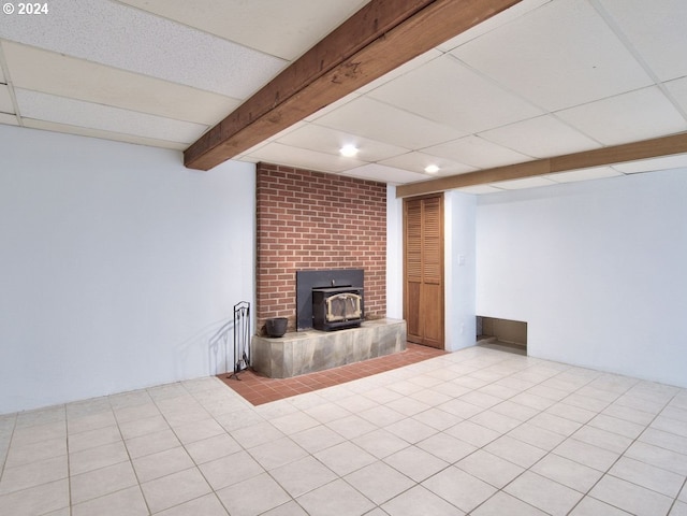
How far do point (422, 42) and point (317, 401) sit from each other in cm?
306

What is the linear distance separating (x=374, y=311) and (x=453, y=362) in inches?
55.6

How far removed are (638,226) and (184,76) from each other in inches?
191

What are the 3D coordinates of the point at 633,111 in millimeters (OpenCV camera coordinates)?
(2168, -1094, 2701)

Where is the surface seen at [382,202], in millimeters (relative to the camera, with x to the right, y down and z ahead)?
(622, -878, 5746)

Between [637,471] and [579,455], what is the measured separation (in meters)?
0.32

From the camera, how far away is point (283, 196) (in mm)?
4598

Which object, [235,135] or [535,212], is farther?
[535,212]

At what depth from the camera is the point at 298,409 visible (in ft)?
10.9

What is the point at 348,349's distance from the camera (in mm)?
4652

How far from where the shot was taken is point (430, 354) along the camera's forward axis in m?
5.17

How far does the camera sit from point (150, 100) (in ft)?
8.61

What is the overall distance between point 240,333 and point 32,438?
205 centimetres

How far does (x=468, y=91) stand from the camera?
7.93 ft

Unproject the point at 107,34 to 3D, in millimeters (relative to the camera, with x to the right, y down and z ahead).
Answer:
(-1196, -1130, 1836)

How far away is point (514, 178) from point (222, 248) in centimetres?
360

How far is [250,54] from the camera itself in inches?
79.7

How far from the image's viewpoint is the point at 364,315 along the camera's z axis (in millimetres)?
5465

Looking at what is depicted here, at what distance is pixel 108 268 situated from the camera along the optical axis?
3576 millimetres

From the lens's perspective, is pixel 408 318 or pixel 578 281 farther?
pixel 408 318

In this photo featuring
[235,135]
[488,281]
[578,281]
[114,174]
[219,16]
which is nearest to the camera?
[219,16]

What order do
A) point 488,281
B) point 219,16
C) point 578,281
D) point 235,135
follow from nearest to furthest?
point 219,16 < point 235,135 < point 578,281 < point 488,281

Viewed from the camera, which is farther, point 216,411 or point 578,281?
point 578,281
